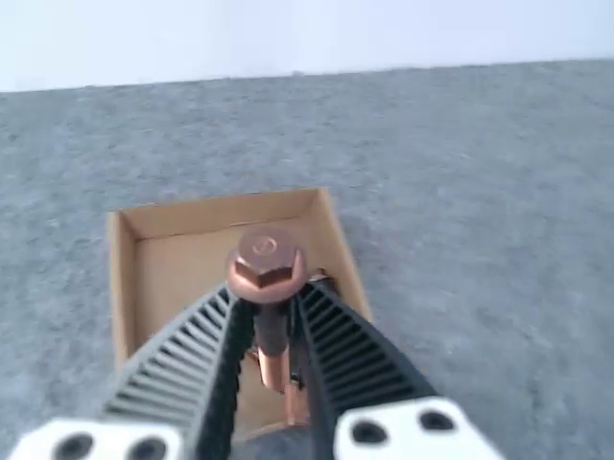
Prompt: how far away is the spot at pixel x=503, y=97 from the camera in this shot
Response: 45.6 cm.

Prompt: I'd like the distance from the camera to the spot at pixel x=555, y=79.
Response: 48.7 cm.

Prompt: Is the camera more than 4 cm away from the spot at pixel x=406, y=386? Reply YES or NO.
Response: YES.

Prompt: What's the range from the camera to the spot at pixel x=459, y=178?
Response: 39.1 cm.

Prompt: Pick the nearer of the spot at pixel x=324, y=307 and the spot at pixel x=383, y=242.
Response: The spot at pixel x=324, y=307.

Prompt: Tell me the distance from the viewpoint to the spot at pixel x=179, y=75.
Response: 38.9 cm.

Prompt: I want to know how far the spot at pixel x=324, y=307 is from the spot at pixel x=459, y=178.
Response: 32.2 cm.

